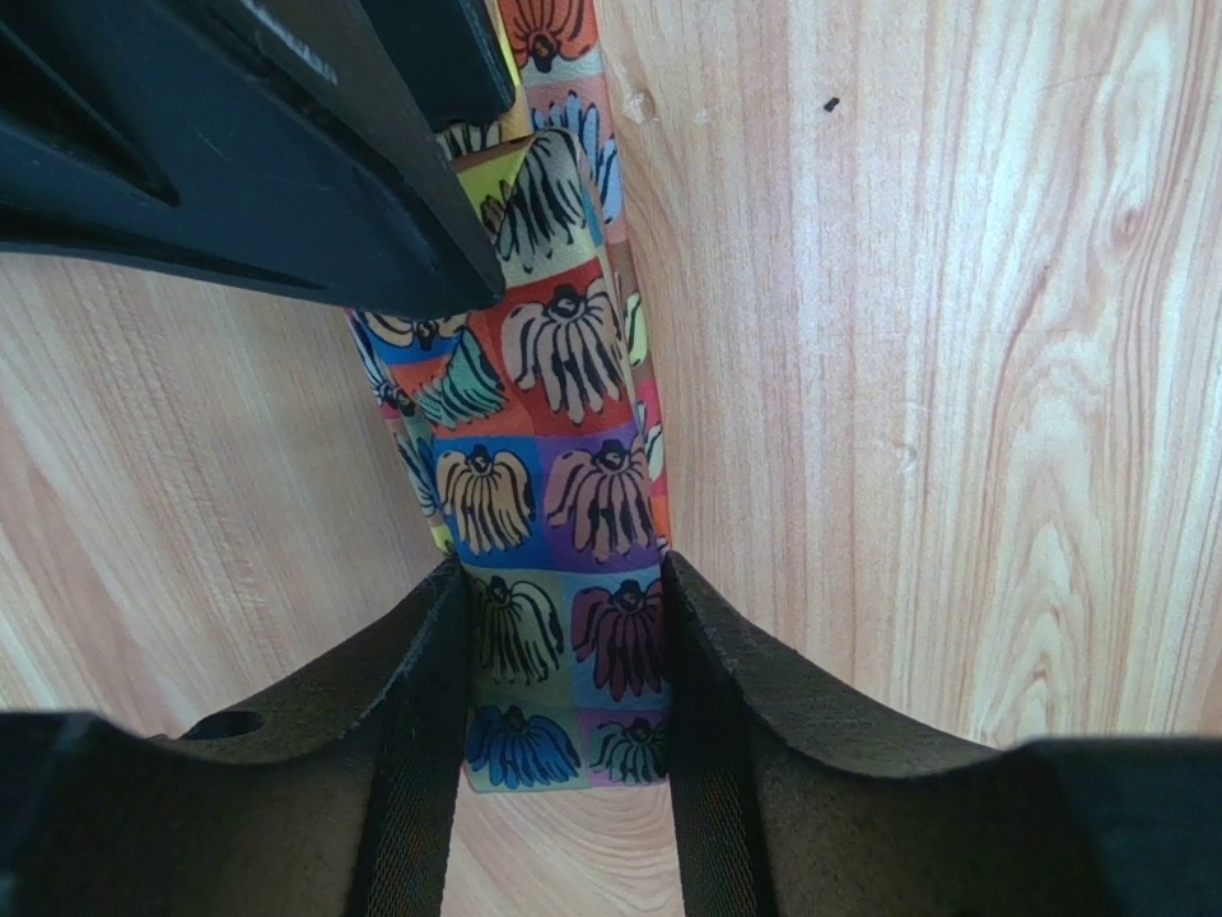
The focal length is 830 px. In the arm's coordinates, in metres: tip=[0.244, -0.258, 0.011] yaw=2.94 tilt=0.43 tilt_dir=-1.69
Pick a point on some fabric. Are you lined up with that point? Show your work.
Fabric: at (513, 383)
Going straight down, the gripper lands at: (568, 572)
Gap right in the image: about -0.006 m
Gap up in the image: about 0.044 m
Image right, in the arm's axes = (cos(yaw), sin(yaw)) = (cos(2.94), sin(2.94)) = (-0.980, 0.200)
Image up, in the arm's axes = (-sin(yaw), cos(yaw)) = (-0.200, -0.980)
Move = gap right * image right + gap up * image up = -0.006 * (-0.980, 0.200) + 0.044 * (-0.200, -0.980) = (-0.003, -0.044) m
New position = tip + move = (0.244, -0.258) + (-0.003, -0.044) = (0.241, -0.302) m
Length of the move = sqrt((-0.003)^2 + (-0.044)^2) = 0.044 m
Lined up (within 0.02 m)? 0.044 >= 0.02, so no
